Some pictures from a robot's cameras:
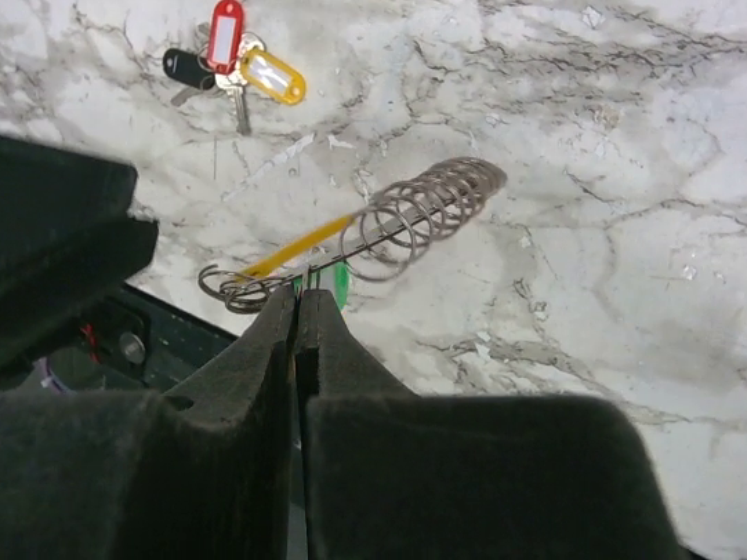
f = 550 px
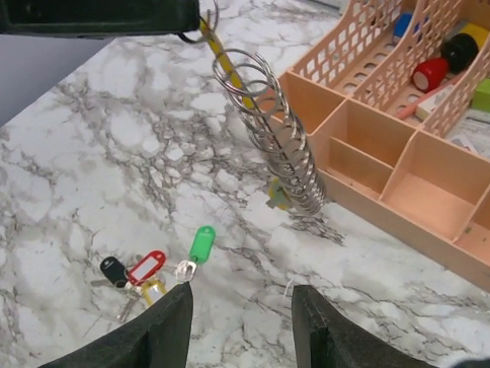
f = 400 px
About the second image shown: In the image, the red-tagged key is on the left.
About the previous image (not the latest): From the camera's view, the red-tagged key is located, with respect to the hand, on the left.
